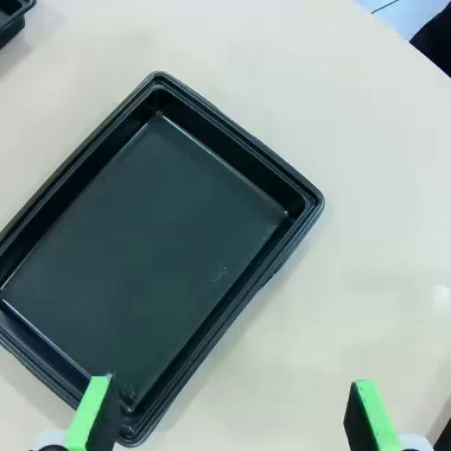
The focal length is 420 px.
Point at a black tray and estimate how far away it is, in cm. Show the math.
Location: (127, 265)
Opposite edges: (47, 181), (229, 323)
Span in the image = √((229 − 47)² + (323 − 181)²) = 231 px
True span ≈ 13.4 cm
Distance from the camera = focal length × true span / span in the image = 420 × 13.4 / 231 = 24.4 cm
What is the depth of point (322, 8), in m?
0.319
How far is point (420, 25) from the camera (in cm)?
142.7
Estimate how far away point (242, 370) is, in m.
0.262
